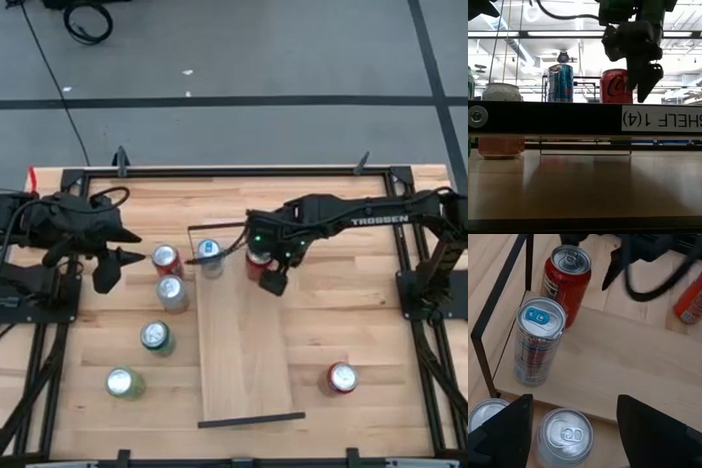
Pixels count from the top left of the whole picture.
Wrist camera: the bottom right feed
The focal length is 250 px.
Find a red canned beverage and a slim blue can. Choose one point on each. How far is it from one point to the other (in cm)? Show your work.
Red canned beverage: pixel (566, 273), depth ≈ 31.0 cm
Slim blue can: pixel (536, 339), depth ≈ 25.7 cm
Difference in the image plane ≈ 9.3 cm
Depth difference = 31.0 − 25.7 = 5.3 cm
Distance = √(difference in the image plane² + depth difference²) = √(9.3² + 5.3²) = 10.7 cm
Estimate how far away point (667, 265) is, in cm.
62.1
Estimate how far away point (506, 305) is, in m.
0.49
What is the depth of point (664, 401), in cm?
39.3
